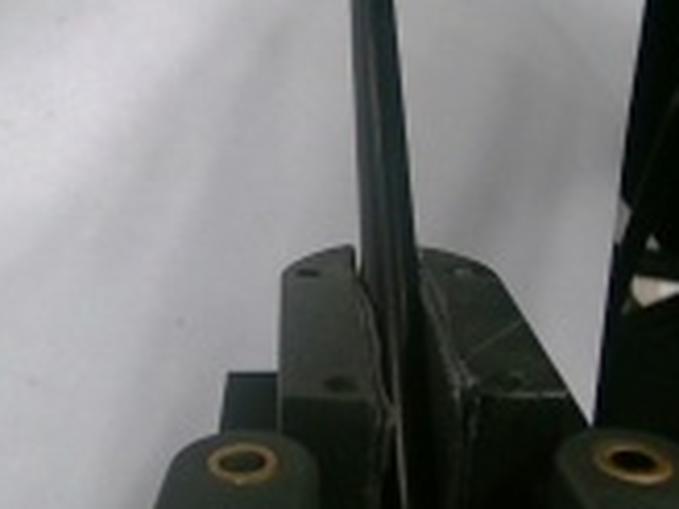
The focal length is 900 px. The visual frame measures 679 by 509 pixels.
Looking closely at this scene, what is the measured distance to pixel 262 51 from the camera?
0.759 feet

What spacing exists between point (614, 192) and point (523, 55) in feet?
0.198

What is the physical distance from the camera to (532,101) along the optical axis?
320mm

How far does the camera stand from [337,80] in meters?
0.248

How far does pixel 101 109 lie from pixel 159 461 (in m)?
0.075

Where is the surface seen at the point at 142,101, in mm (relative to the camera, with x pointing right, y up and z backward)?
(-43, 33, -196)

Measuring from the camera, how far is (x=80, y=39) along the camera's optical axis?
19.1cm

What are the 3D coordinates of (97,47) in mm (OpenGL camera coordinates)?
(-52, 44, -193)

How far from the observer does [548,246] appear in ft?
0.943

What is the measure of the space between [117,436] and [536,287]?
0.153m

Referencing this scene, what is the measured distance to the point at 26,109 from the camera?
17.4 centimetres

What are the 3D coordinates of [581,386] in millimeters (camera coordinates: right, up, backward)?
(72, -40, -270)

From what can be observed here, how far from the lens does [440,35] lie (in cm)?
29.6

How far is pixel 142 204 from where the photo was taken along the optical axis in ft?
0.603

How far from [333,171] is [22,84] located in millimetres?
83

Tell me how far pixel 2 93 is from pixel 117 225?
0.109ft

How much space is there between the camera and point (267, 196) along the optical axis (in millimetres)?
210
